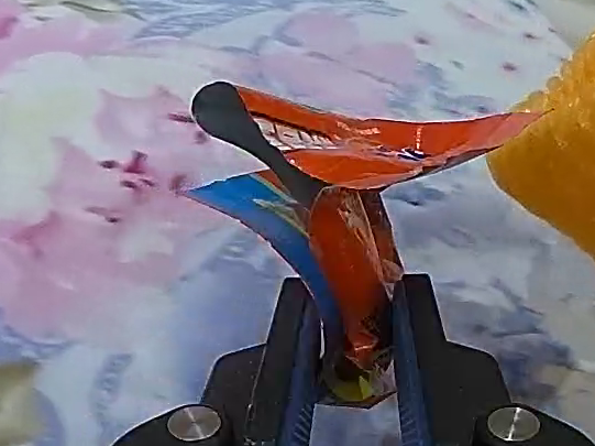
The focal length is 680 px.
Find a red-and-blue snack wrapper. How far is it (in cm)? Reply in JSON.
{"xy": [316, 207], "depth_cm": 11.2}
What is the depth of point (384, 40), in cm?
30.8
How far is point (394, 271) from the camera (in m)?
0.120
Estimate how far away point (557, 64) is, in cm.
32.9
